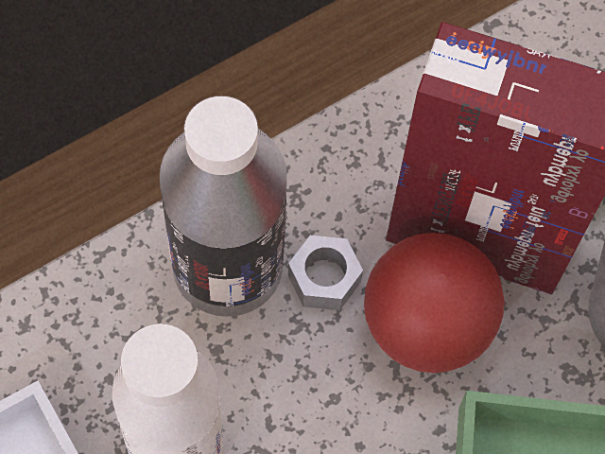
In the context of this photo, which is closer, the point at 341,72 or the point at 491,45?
the point at 491,45

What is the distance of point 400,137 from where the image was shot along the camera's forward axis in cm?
76.9

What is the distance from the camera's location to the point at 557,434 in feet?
2.314

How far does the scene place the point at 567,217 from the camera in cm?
65.4

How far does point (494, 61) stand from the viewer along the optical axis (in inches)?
23.78

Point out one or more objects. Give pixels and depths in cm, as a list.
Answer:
- bottle (166, 395): 56.6 cm

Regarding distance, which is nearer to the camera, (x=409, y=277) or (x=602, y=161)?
(x=602, y=161)

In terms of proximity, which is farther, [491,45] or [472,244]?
[472,244]

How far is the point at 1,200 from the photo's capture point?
55.26 inches

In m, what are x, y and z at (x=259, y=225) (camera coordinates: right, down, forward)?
(-0.019, -0.001, 0.635)

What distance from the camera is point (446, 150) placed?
636 mm

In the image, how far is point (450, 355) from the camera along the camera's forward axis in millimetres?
674

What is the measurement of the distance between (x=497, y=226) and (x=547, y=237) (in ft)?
0.079

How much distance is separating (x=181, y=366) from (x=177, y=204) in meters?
0.088

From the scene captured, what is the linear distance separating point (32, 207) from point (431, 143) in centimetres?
82.9

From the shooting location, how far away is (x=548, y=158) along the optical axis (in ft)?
2.008

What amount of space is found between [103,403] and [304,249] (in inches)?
4.88

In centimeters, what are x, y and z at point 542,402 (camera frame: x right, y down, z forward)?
(11.2, 8.2, 68.5)
